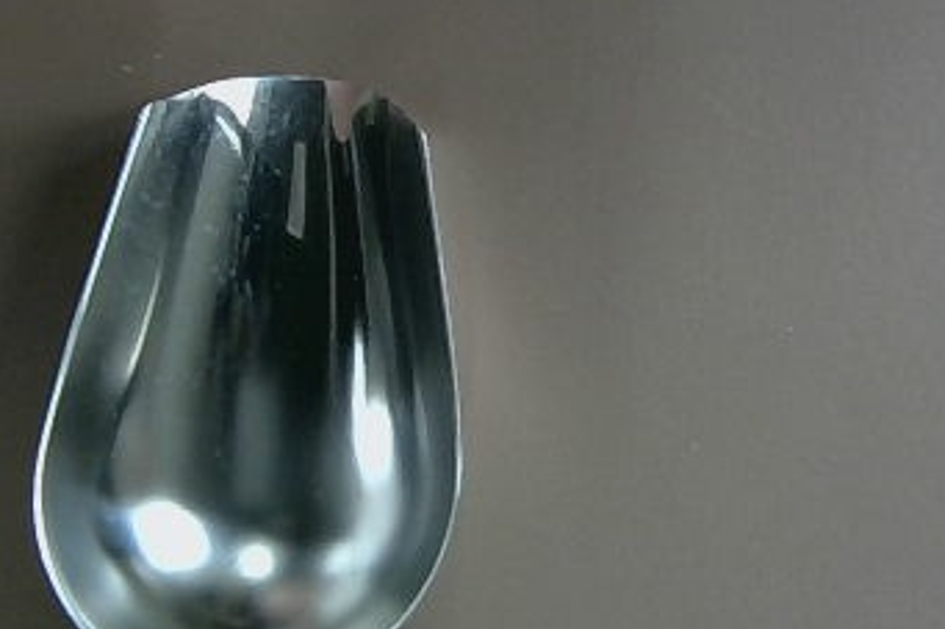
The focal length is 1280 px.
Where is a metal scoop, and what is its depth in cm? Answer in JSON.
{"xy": [248, 472], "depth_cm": 31.0}
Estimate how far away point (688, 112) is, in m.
0.336
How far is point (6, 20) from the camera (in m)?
0.330
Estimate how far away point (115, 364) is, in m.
0.303
